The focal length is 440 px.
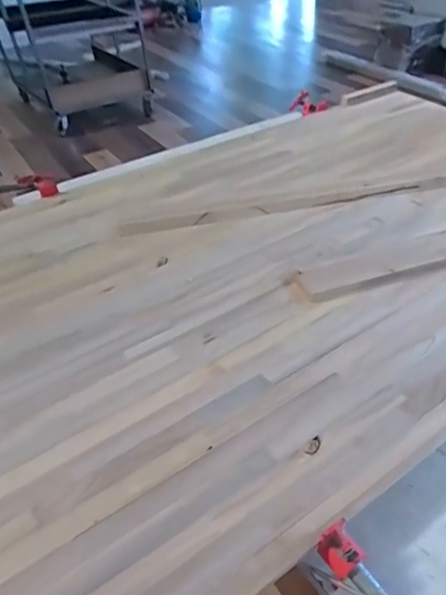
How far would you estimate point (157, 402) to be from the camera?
0.739 metres

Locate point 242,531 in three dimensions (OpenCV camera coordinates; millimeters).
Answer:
(28, 331, 559)

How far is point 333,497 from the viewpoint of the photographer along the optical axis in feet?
1.896

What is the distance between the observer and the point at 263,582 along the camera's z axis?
19.68 inches

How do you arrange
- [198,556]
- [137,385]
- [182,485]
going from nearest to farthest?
[198,556] < [182,485] < [137,385]

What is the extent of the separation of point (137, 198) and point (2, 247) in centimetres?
37.1

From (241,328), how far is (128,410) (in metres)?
0.269

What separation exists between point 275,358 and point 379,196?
25.50 inches

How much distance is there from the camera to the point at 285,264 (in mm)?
1006

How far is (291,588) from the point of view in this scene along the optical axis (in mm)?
1127

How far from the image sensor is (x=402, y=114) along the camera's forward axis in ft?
5.253

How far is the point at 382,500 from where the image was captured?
25.20 inches

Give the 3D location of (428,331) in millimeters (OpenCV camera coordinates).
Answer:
(400, 73, 809)

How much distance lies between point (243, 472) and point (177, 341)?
0.307 m

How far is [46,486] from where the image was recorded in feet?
2.117

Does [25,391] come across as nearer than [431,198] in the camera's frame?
Yes

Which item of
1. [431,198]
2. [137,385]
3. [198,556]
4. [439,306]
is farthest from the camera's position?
[431,198]

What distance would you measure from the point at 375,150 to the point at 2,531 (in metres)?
1.380

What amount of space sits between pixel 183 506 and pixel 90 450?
18.7 cm

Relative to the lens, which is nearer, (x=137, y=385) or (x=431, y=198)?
(x=137, y=385)

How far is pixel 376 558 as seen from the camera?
0.574 meters

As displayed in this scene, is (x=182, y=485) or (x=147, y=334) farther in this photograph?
(x=147, y=334)

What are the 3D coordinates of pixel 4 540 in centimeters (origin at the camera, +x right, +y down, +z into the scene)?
(-30.1, 34.3, 58.4)
